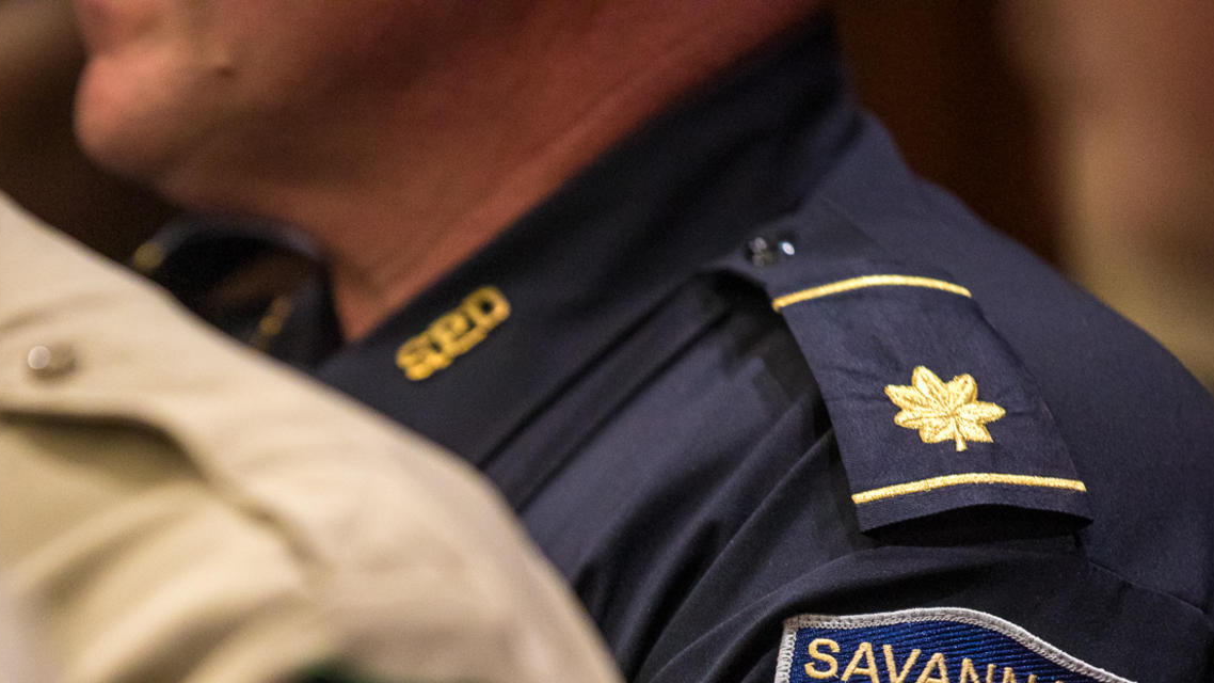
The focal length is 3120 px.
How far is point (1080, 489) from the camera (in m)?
0.640
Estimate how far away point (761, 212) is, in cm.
73.3
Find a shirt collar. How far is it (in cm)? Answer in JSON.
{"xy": [609, 248], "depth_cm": 73.1}
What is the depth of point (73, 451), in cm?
51.1
